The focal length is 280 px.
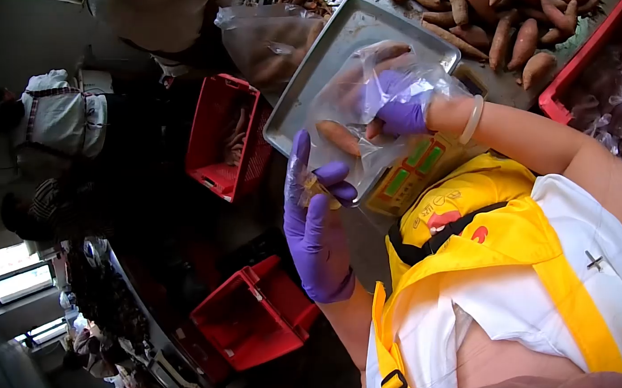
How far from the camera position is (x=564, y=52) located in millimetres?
338

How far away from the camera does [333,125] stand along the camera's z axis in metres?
0.47

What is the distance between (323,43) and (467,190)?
37.0 cm

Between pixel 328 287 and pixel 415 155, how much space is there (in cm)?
30.1

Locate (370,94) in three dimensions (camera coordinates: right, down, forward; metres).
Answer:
(0.081, -0.140, 0.361)

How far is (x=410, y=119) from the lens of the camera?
33.7 centimetres

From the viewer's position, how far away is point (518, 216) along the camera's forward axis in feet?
0.66

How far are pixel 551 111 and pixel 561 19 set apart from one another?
208 millimetres

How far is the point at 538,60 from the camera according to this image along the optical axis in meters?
0.34

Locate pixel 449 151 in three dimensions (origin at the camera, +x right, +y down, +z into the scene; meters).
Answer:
(0.262, -0.078, 0.471)

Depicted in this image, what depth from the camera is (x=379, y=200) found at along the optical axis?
0.52m

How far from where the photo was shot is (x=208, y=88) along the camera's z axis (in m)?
1.47

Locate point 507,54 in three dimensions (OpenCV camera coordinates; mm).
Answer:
(394, -280, 399)

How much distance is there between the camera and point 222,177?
1.61 metres

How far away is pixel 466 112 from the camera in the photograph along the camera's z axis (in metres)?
0.29

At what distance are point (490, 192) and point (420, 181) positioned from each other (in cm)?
18.5

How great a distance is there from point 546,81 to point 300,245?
23.00 inches
